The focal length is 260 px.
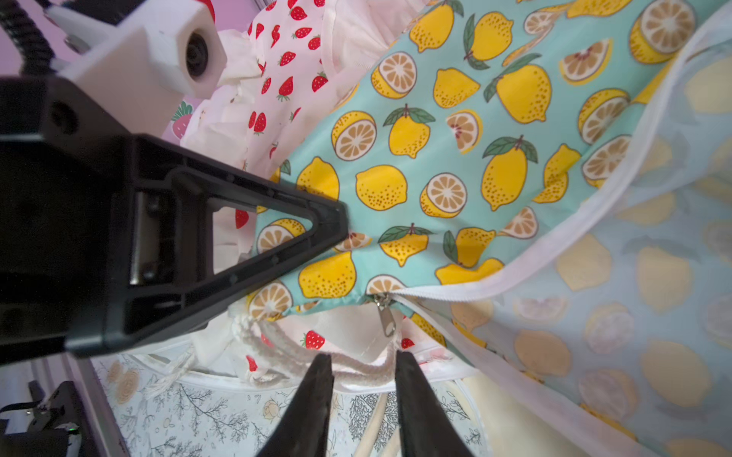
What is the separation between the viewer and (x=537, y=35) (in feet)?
0.40

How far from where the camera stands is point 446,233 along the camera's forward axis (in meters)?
0.11

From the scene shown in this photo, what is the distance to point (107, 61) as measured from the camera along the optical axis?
8.5 cm

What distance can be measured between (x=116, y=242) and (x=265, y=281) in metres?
0.05

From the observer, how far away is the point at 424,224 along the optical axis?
0.11 m

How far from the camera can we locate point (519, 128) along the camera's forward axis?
0.12 meters

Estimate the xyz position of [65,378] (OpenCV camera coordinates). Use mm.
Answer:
(-421, 202, 363)

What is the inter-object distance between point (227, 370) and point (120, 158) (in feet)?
0.98

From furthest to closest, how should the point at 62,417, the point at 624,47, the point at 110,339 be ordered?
the point at 62,417, the point at 624,47, the point at 110,339

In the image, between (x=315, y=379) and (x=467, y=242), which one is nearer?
(x=315, y=379)

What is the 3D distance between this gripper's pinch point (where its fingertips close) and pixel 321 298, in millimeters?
30

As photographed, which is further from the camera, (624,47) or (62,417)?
(62,417)

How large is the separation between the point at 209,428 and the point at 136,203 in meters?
0.31

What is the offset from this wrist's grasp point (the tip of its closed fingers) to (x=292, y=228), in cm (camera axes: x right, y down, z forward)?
(-3.0, -5.0, 1.4)

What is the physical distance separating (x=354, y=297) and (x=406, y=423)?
0.04 metres

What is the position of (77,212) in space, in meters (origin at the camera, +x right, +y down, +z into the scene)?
(-0.084, -0.004, 0.076)

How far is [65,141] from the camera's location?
6.9 cm

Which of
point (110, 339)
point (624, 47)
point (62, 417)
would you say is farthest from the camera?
point (62, 417)

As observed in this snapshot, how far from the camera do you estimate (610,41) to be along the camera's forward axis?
0.11m

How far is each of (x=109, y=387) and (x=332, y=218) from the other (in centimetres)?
47.6

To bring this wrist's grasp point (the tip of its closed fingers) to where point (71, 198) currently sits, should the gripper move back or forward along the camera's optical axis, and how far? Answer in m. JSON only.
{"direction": "back", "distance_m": 0.021}

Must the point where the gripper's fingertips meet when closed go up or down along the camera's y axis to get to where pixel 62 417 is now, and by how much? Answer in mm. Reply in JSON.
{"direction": "down", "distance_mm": 173}

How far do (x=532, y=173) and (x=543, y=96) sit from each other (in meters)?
0.03

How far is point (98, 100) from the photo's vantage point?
0.274ft

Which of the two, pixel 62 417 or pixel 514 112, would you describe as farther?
pixel 62 417

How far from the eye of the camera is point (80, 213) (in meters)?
0.08

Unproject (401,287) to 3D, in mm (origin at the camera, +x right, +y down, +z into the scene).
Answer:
(15, 22, 100)
